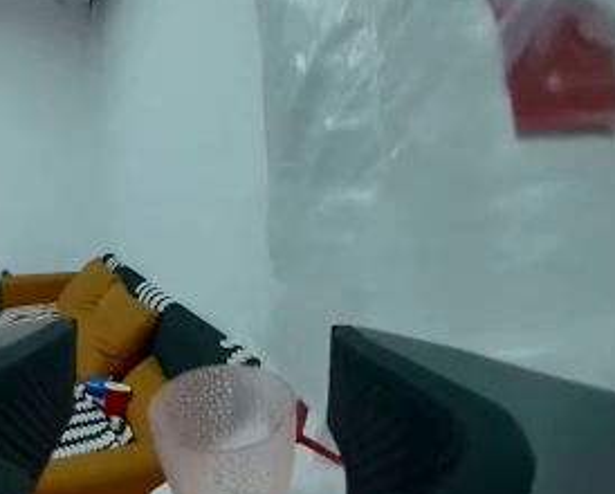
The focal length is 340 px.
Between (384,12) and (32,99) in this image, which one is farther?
(32,99)

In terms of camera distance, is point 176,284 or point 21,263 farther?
point 21,263

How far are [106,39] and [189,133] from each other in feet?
4.776

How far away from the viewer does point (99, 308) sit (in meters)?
1.195

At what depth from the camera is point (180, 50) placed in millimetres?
938

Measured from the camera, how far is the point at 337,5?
0.149 meters

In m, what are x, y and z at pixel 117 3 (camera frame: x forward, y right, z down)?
(1.416, -1.054, -1.419)

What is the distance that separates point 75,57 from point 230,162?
2.155m

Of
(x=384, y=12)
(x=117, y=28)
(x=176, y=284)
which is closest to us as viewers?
(x=384, y=12)

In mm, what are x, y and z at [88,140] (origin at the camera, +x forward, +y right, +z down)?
(2007, -1568, -731)

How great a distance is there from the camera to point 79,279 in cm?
153.4

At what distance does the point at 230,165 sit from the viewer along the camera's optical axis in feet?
2.674

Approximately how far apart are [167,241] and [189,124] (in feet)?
1.430

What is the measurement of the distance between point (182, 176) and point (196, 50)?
1.342ft

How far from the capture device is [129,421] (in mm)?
774

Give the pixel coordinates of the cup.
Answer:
[225, 470]

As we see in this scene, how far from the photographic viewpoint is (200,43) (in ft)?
2.770

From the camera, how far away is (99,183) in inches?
71.97
